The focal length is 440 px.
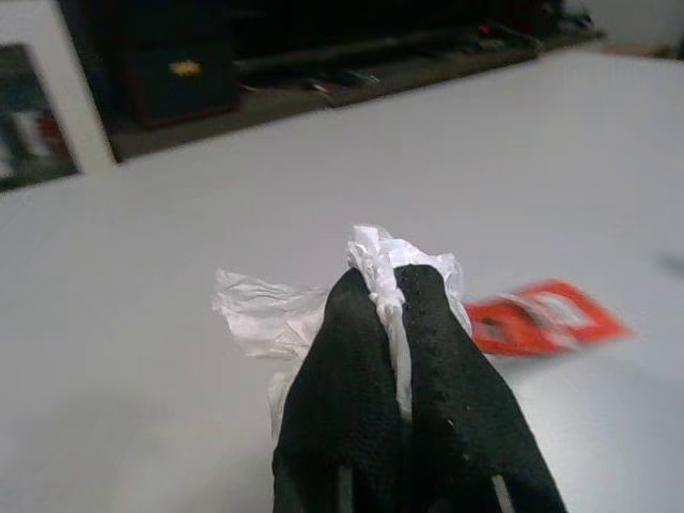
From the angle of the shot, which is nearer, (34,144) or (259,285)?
(259,285)

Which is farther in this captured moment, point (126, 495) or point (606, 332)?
point (606, 332)

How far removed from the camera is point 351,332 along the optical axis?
6.7 centimetres

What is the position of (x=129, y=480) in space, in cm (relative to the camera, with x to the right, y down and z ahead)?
(-8.5, 8.7, 17.1)

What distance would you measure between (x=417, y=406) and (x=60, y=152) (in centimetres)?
96.4

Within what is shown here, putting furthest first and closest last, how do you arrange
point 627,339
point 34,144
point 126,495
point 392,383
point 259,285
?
point 34,144, point 627,339, point 126,495, point 259,285, point 392,383

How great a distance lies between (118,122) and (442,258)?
975 millimetres

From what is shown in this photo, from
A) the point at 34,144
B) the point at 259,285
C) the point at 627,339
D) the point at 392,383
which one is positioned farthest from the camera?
the point at 34,144

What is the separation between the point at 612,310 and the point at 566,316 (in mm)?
32

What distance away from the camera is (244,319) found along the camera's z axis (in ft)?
0.384

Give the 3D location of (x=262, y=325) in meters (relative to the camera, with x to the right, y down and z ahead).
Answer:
(-0.022, 0.017, 0.114)

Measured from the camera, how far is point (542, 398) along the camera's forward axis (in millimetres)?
202

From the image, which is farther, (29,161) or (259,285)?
(29,161)

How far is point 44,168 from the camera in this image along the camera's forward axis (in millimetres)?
822

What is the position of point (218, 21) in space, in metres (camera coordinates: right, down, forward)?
(-0.258, -0.484, 0.870)

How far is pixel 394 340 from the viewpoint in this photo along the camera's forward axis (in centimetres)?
6.8

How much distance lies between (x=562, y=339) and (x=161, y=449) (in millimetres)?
200

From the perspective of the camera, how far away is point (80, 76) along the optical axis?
0.764 metres

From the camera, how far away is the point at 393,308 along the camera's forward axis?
7.3 centimetres

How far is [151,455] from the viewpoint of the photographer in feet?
0.589

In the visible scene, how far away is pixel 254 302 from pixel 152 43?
902mm

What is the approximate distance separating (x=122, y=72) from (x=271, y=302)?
919 millimetres

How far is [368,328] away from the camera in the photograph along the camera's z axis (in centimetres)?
6.8
